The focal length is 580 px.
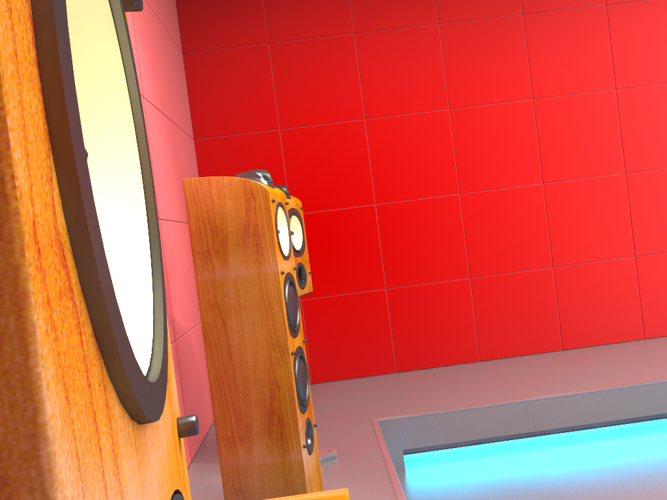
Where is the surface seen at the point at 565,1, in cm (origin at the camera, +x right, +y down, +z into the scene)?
(137, -146, 340)

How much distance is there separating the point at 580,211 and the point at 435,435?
5.49ft

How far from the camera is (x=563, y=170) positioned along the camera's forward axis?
3415mm

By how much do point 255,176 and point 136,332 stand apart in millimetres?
1406

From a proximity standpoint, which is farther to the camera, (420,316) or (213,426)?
(420,316)

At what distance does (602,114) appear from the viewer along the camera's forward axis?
3.42m

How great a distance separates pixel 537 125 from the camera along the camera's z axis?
3407 mm

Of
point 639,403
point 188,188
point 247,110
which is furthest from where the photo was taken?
point 247,110

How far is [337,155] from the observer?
336 cm

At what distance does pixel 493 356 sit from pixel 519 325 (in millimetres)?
241

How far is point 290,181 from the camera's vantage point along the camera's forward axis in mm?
3358

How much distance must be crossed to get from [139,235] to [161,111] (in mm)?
2571

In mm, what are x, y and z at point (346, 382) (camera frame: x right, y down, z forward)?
(77, 764, 3329)

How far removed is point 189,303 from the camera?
2698 millimetres

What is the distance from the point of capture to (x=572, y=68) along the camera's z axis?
341 centimetres

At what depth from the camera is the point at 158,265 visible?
9.3 inches

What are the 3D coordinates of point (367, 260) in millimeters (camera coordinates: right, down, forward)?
(200, 59, 3383)

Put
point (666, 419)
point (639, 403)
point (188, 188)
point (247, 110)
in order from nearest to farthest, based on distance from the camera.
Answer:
point (188, 188), point (639, 403), point (666, 419), point (247, 110)

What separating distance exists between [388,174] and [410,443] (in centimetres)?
153

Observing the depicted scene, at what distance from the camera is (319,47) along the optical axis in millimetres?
3353

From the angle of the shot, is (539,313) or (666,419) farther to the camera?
(539,313)

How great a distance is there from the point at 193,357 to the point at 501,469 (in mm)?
1447

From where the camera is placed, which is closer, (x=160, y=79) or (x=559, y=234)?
(x=160, y=79)
